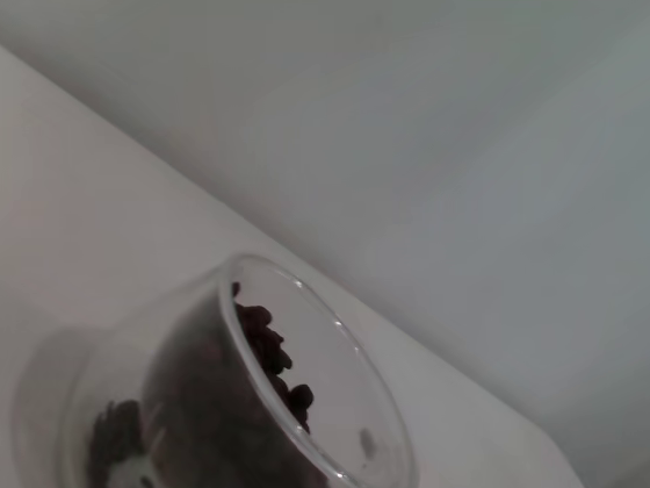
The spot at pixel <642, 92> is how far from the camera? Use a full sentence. The range from the camera to the spot at pixel <642, 92> is 56.4 cm.
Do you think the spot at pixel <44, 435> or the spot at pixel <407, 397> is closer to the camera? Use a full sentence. Between the spot at pixel <44, 435> and the spot at pixel <407, 397>, the one closer to the camera is the spot at pixel <44, 435>.
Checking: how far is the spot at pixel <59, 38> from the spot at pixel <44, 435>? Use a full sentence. distance from the spot at pixel <59, 38> to the spot at pixel <44, 435> is roughly 24.7 cm
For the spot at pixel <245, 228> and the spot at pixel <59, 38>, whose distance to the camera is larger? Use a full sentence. Comparing how far the spot at pixel <245, 228> and the spot at pixel <59, 38> are from the camera, the farther is the spot at pixel <245, 228>.
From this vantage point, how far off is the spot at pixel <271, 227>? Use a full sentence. The camera sees the spot at pixel <271, 227> at a depth of 53.1 cm.
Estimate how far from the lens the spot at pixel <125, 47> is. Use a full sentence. The depth at the spot at pixel <125, 47> is 39.9 cm.
